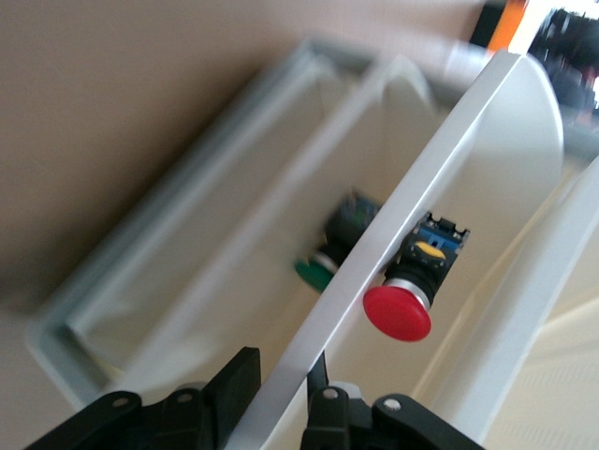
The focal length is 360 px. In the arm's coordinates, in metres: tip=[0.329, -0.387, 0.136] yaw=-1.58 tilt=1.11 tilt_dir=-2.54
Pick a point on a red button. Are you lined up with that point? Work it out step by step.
Red button: pixel (394, 309)
Going straight down, the gripper lands at: (200, 297)
Error right in the picture ≈ 0.057 m
Error up in the picture ≈ 0.001 m
Picture right, in the arm's axes = (cos(yaw), sin(yaw)) = (cos(-1.58), sin(-1.58)) = (-0.009, -1.000)
Picture up, in the arm's axes = (-sin(yaw), cos(yaw)) = (1.000, -0.009)
Move = error right * picture right + error up * picture up = 0.057 * (-0.009, -1.000) + 0.001 * (1.000, -0.009) = (0.000, -0.057) m
Target = tip + move = (0.329, -0.387) + (0.000, -0.057) = (0.329, -0.444) m
Length of the move = sqrt(0.000^2 + (-0.057)^2) = 0.057 m
Lined up (within 0.02 m)? 0.057 >= 0.02, so no
